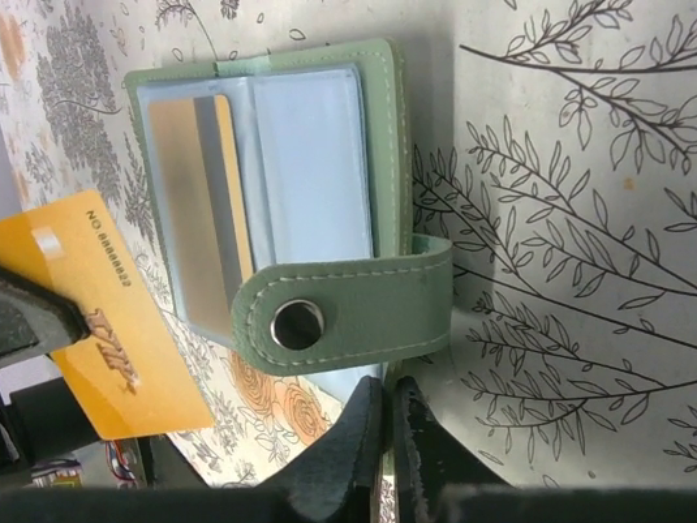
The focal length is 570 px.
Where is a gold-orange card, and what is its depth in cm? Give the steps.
Position in the image: (59, 244)
Edge pixels: (35, 208), (151, 433)
Size in pixels = sqrt((151 - 35)**2 + (433 - 208)**2) = 253 px
Real size ~ 8.4 cm
Depth = focal length * real size / size in pixels = 570 * 8.4 / 253 = 18.9 cm
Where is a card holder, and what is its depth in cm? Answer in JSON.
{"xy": [343, 300], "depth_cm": 10.3}
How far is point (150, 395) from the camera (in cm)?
19.4
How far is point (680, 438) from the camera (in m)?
0.10
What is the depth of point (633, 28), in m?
0.09
